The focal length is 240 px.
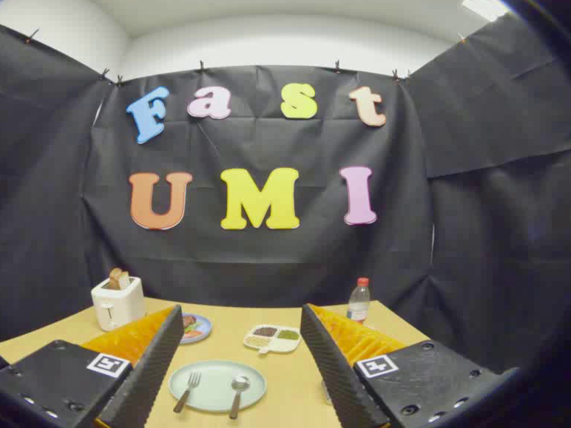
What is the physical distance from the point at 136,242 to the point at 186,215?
0.303m

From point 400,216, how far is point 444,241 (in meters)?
0.285

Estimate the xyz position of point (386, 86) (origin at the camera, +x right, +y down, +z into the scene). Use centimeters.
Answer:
(67.7, -89.3, 119.6)

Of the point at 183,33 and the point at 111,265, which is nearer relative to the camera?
the point at 111,265

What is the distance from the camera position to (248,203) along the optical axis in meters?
1.085

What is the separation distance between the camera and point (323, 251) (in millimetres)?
1088

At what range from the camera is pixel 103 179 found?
0.923 m

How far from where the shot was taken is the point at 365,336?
0.102 m

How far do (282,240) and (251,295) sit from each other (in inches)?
12.96

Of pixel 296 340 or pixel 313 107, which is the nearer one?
pixel 296 340

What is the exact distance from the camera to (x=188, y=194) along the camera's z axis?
1.048 metres

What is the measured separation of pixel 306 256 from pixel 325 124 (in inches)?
30.16

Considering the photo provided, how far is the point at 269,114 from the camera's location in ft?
3.694

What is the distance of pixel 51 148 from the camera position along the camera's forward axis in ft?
2.110

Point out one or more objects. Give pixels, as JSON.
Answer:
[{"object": "plate", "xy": [217, 385]}]

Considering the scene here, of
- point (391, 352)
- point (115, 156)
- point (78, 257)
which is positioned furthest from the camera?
point (115, 156)

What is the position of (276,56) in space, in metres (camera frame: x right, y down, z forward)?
(-0.014, -1.129, 1.182)

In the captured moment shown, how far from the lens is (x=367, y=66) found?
4.010ft
